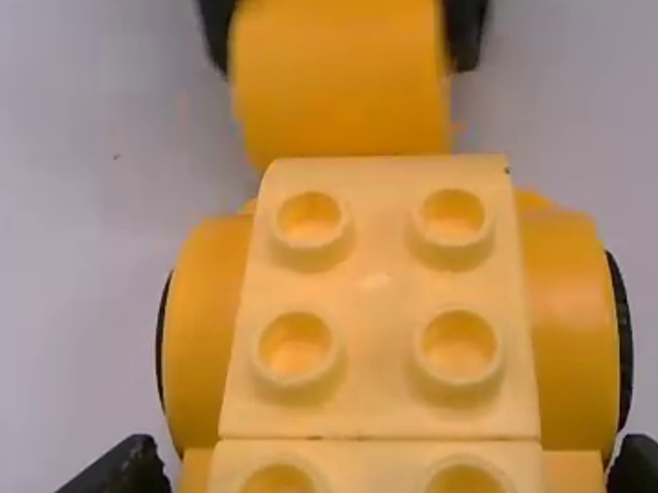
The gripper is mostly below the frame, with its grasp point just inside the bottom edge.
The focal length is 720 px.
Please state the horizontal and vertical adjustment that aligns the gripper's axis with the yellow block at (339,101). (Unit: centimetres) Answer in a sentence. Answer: The gripper should go 0.6 centimetres to the left and 4.0 centimetres up.
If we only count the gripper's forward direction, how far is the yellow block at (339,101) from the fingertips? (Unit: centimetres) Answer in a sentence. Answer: To be level with the yellow block at (339,101), the gripper must still advance 3.6 centimetres.
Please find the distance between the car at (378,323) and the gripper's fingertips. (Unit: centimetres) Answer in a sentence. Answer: The straight-line distance between the gripper tips and the car at (378,323) is 2.9 centimetres.
